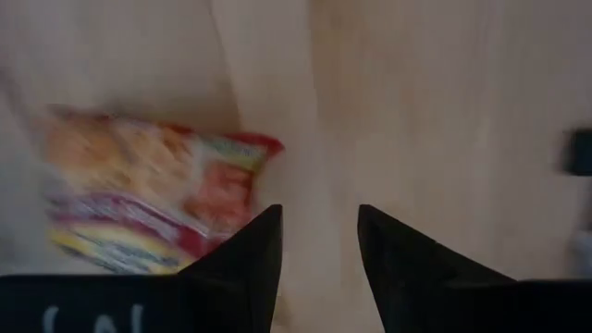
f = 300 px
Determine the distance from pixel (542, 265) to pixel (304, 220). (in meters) about 0.156 m
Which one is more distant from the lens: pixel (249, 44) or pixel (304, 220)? pixel (304, 220)
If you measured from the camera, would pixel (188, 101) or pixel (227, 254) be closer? pixel (227, 254)
